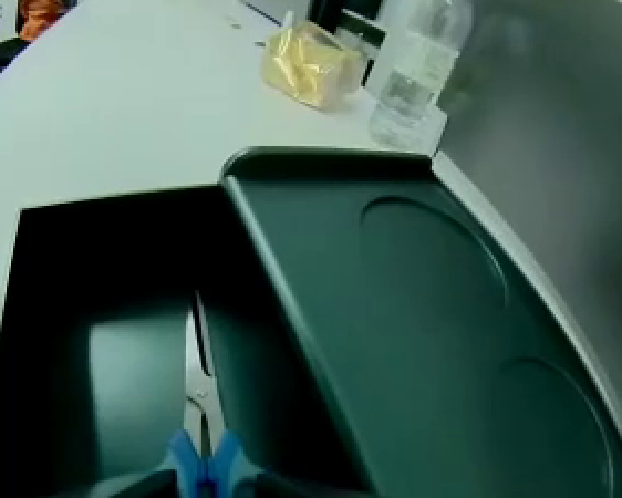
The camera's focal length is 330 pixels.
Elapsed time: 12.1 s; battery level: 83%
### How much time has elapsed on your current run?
The elapsed time is 12.1 s.

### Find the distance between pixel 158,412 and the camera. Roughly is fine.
131 mm

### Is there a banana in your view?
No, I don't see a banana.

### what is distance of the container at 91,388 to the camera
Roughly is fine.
126 mm

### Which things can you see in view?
Scissors, dark green box, clear bottle, yellowish packet, white table

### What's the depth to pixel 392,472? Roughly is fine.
87 mm

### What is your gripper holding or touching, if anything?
Possibly the scissors; contact is unclear

